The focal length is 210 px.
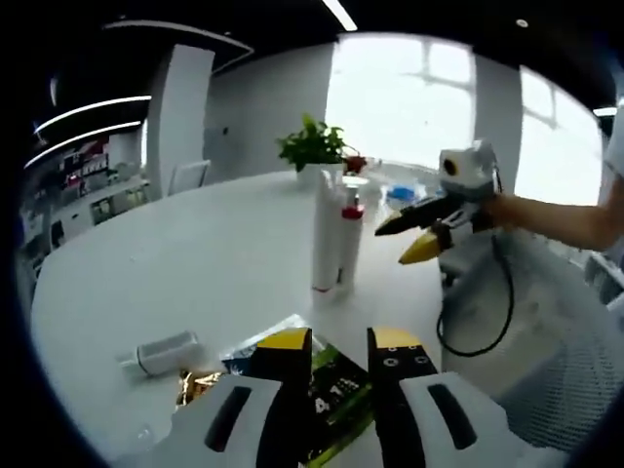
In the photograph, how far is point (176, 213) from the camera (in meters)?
0.581

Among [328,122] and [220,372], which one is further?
[328,122]

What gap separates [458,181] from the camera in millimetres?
222

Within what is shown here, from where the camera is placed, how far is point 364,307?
0.283 meters

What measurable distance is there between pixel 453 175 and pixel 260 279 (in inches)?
12.79

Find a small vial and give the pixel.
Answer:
(166, 353)

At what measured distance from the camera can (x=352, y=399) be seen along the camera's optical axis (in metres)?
0.154

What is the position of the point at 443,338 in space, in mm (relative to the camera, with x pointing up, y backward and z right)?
(-131, -226, 147)

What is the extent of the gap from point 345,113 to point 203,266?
2.434 meters

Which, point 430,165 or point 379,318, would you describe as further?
point 430,165

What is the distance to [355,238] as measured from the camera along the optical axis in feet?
0.894

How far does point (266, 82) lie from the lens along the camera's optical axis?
6.999 ft

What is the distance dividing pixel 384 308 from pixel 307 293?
11.6cm

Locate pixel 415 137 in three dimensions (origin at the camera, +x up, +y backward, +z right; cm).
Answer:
(116.6, -200.8, 94.2)

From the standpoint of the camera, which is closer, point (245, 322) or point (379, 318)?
point (245, 322)

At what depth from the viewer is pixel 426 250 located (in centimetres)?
20.9

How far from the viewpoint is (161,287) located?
10.03 inches

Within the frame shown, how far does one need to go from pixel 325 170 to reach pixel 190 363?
0.255 meters
